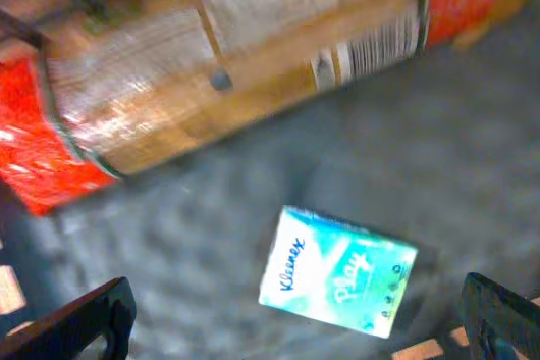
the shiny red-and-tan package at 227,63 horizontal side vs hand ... Left.
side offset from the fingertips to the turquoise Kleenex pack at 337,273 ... Right 2.3 cm.
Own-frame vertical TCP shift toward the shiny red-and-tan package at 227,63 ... Up.
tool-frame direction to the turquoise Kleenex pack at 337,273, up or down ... Down.
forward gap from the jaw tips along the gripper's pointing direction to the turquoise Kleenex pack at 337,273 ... 7.7 cm.
